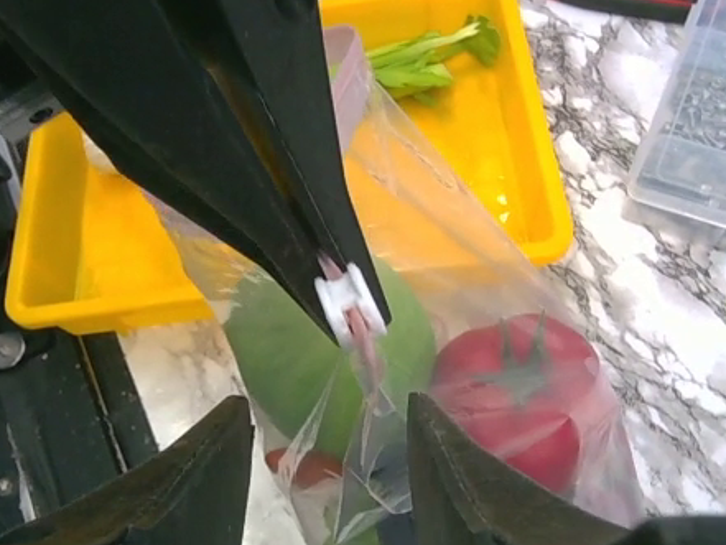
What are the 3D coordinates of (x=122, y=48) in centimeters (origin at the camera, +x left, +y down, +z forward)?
(3.6, -3.3, 9.7)

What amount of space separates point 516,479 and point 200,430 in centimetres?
5.7

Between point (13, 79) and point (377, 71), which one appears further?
point (377, 71)

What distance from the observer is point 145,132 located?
0.349 feet

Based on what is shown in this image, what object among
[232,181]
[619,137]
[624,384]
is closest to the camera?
[232,181]

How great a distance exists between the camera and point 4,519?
41.7cm

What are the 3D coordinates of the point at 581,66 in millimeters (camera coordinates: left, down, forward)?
(-176, -165, 535)

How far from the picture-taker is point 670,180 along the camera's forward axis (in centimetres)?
43.5

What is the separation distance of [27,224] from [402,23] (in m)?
0.32

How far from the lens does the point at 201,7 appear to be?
0.341 ft

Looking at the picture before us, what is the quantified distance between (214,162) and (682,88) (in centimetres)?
47.7

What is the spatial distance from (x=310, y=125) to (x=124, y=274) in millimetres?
408

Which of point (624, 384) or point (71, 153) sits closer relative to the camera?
point (624, 384)

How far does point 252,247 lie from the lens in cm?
14.4

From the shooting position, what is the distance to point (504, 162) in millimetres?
498

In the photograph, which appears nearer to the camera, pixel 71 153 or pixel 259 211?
pixel 259 211

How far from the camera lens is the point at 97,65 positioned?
0.10 metres

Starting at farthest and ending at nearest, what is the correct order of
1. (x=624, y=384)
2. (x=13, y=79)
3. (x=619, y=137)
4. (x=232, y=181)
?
(x=619, y=137)
(x=624, y=384)
(x=13, y=79)
(x=232, y=181)

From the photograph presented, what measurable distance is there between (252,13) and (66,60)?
3.0 cm

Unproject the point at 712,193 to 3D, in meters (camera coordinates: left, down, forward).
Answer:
(-0.228, -0.051, 0.427)

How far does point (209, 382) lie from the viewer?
17.60 inches

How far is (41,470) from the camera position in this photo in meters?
0.43

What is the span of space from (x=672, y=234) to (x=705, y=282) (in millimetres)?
41
